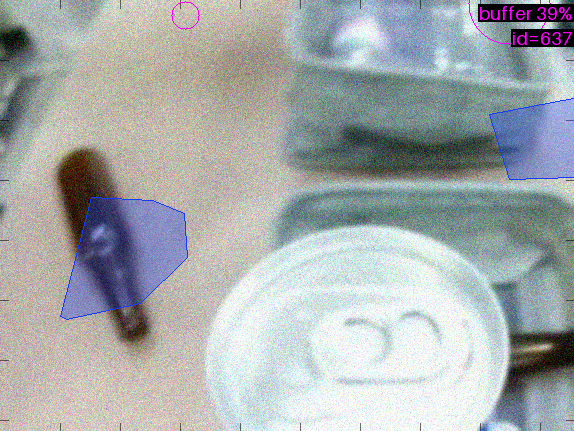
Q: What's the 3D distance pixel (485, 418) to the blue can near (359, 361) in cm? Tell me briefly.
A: Straight-line distance, pixel (485, 418) to the blue can near (359, 361): 2.6 cm.
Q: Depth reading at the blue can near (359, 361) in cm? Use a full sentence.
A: The blue can near (359, 361) is at a depth of 9.3 cm.
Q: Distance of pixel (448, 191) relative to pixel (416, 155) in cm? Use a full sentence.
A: The Euclidean distance from pixel (416, 155) to pixel (448, 191) measures 9.2 cm.
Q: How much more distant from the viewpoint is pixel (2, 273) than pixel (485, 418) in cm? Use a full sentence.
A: Compared with pixel (485, 418), pixel (2, 273) is farther from the lens by 37.2 cm.
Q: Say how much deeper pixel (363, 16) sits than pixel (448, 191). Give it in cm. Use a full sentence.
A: The camera's distance to pixel (363, 16) is greater than its distance to pixel (448, 191) by 21.7 cm.
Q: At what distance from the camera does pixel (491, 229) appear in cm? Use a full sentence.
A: Pixel (491, 229) sits 36.2 cm from the camera.
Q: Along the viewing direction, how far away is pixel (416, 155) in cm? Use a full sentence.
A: In camera coordinates, pixel (416, 155) has a depth of 42.3 cm.
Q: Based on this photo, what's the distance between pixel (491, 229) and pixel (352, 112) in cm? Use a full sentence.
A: Measured point to point, pixel (491, 229) and pixel (352, 112) are 14.0 cm apart.
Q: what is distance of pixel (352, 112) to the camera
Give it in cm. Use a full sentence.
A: The range from the camera to pixel (352, 112) is 38.5 cm.
